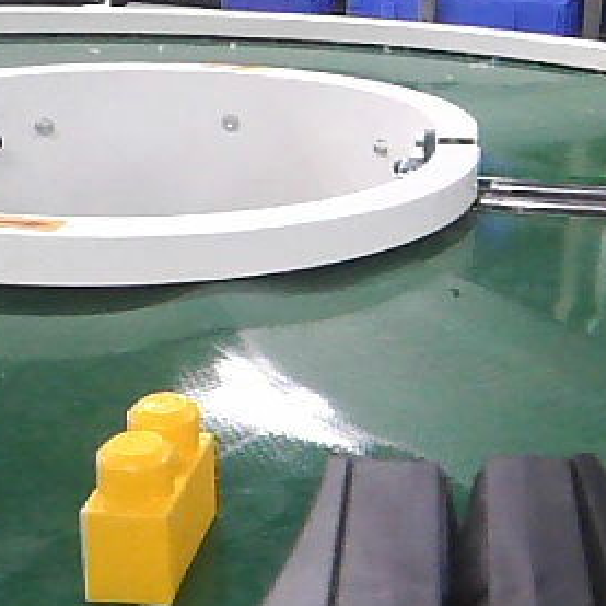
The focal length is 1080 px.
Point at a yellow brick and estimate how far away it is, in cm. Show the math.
Pixel: (149, 502)
Opposite edges: (143, 605), (156, 394)
Size in the image = √((156 - 143)² + (605 - 394)²) = 211 px
Real size ≈ 7.9 cm
Distance from the camera = focal length × real size / size in the image = 1080 × 7.9 / 211 = 40.4 cm
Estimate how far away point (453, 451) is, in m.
0.509
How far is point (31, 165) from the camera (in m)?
1.134
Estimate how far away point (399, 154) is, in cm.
110.8
